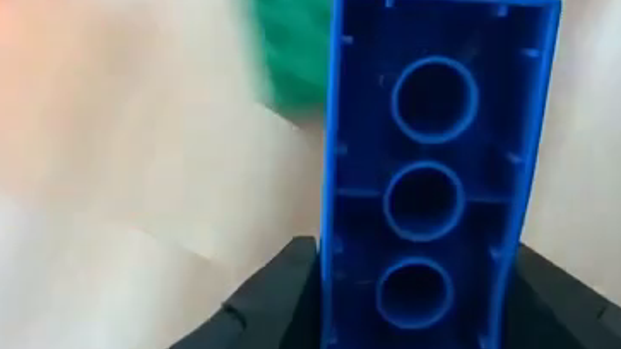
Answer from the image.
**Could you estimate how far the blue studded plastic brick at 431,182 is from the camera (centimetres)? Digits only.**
8.7

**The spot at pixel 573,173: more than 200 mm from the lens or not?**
no

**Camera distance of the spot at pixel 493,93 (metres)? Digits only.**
0.081

